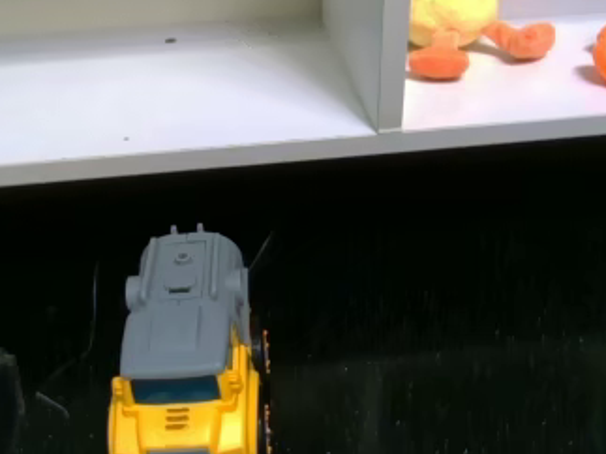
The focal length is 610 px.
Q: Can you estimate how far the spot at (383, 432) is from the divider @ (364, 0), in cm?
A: 20.2
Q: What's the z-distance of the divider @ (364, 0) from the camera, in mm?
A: 297
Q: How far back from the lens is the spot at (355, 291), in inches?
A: 13.4
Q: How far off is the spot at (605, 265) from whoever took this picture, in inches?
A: 14.0
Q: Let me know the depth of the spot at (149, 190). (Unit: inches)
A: 16.9
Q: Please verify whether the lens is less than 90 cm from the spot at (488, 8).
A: yes
